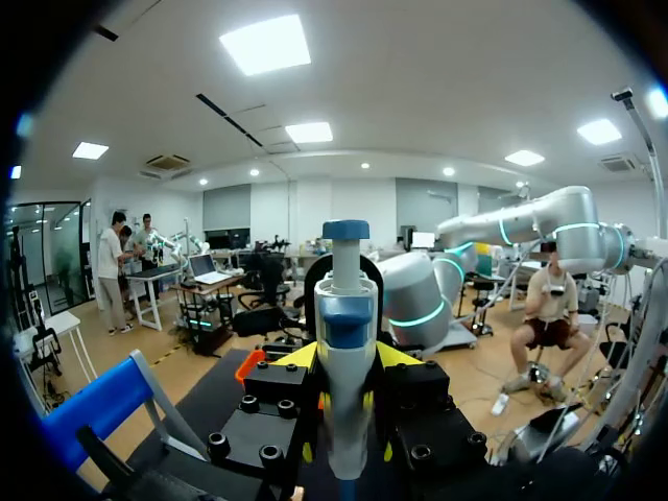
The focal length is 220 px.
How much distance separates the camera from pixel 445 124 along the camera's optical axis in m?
2.32

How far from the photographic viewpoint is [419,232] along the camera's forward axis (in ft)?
17.45

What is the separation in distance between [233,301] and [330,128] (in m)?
2.70

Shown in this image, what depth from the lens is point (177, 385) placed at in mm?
1248

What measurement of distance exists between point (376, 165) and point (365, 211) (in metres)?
1.28

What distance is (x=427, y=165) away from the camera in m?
3.96

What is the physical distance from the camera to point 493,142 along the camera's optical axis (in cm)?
250.6

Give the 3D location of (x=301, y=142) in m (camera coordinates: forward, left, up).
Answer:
(3.168, 0.701, 1.913)

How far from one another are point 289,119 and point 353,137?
109.3 centimetres

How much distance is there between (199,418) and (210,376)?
0.638ft

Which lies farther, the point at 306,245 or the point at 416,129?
the point at 306,245

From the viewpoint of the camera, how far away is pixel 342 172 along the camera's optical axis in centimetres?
480.9

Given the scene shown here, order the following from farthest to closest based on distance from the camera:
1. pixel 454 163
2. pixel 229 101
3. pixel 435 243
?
pixel 435 243 → pixel 454 163 → pixel 229 101

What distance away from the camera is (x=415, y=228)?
17.411ft

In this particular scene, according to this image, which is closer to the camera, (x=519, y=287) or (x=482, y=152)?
(x=482, y=152)

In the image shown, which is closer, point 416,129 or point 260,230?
point 416,129

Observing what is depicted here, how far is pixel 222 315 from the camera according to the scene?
244.5 cm

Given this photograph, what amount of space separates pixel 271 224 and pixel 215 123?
345.6 cm

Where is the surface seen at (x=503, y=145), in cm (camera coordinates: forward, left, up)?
(249.2, -252.6, 183.7)

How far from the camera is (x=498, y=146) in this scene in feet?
8.54

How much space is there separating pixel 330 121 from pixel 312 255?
7.685ft

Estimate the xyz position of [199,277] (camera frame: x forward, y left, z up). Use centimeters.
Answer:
(191.2, 147.4, -16.4)

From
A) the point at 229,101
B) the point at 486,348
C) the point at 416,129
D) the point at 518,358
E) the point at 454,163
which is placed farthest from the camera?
the point at 454,163
